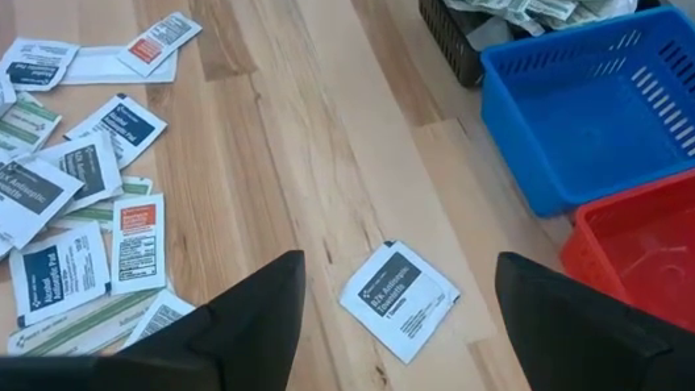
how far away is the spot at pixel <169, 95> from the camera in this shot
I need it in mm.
318 mm.
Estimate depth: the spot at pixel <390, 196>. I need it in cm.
28.5 cm.
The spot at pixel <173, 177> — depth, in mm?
289 mm.
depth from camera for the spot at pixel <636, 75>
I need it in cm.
31.6 cm.
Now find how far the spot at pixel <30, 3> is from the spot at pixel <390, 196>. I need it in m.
0.334 m.
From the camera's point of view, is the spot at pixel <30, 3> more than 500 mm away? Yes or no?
No.
